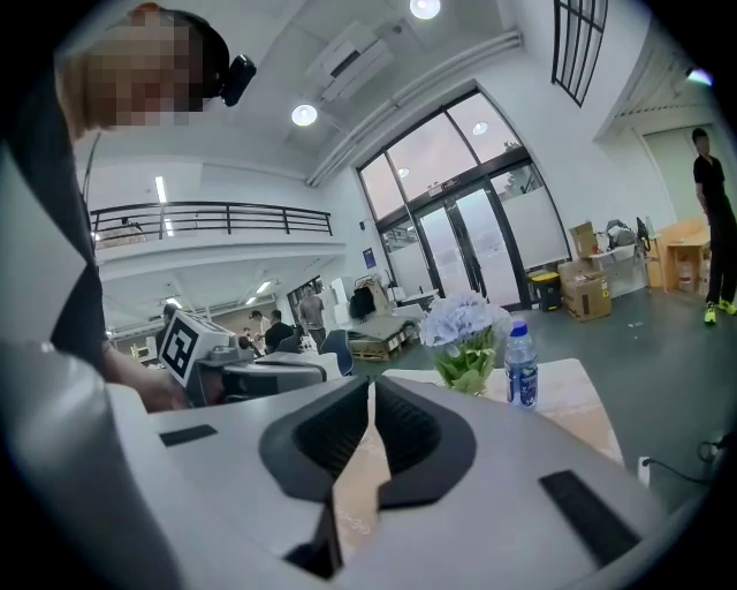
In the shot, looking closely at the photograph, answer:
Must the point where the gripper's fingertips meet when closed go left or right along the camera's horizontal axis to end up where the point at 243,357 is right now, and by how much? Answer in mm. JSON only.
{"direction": "left", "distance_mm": 153}

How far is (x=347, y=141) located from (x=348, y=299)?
3.934 m

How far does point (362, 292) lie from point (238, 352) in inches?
156.91

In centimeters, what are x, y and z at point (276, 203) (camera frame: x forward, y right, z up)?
(370.0, -228.6, 209.2)

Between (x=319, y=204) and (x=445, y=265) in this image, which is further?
(x=319, y=204)

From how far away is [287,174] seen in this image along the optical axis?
4007mm

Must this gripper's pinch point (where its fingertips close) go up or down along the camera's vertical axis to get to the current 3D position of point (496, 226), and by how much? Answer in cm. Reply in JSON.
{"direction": "up", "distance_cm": 118.6}

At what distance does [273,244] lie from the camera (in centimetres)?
328.1

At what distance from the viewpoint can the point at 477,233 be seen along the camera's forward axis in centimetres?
288.4

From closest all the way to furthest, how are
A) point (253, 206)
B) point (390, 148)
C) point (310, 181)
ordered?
point (253, 206) < point (390, 148) < point (310, 181)

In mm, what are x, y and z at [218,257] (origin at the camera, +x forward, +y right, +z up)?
(2448, -2670, 551)

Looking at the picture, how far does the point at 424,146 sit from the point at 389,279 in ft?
10.294

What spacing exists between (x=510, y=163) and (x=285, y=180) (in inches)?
206.90

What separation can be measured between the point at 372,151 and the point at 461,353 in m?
5.125

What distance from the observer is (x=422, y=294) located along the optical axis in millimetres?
3543

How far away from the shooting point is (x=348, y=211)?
14.340 feet

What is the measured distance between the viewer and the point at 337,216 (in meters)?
4.622

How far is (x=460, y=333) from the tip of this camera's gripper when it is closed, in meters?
0.135

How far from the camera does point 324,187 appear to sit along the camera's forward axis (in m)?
4.778

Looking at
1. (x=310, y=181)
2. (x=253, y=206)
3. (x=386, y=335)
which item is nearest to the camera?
(x=386, y=335)

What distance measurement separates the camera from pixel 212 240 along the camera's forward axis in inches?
92.26

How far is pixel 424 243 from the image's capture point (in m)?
3.565

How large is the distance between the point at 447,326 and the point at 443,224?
3614 millimetres

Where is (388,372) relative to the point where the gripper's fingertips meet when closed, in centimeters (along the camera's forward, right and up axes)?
(60.9, 8.6, -31.5)

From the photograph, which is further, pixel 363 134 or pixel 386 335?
pixel 363 134

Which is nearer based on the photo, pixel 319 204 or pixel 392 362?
pixel 392 362

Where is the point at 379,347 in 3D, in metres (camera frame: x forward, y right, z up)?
(2.767, 0.147, -0.962)
